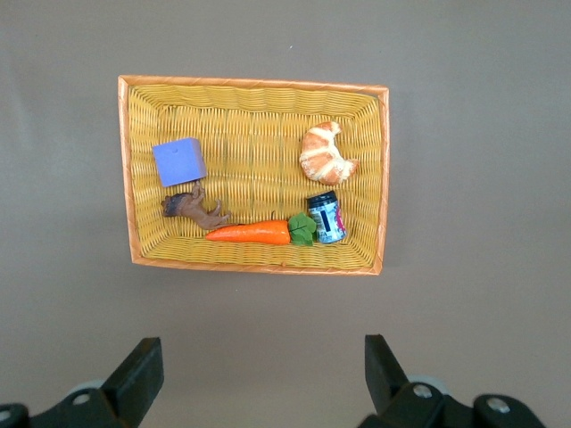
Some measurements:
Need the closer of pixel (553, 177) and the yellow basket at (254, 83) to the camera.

yellow basket at (254, 83)

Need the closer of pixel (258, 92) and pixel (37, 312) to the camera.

pixel (258, 92)

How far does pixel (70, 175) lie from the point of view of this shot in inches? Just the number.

22.8

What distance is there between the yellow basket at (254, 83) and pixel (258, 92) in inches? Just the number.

0.6

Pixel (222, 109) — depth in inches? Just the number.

21.9

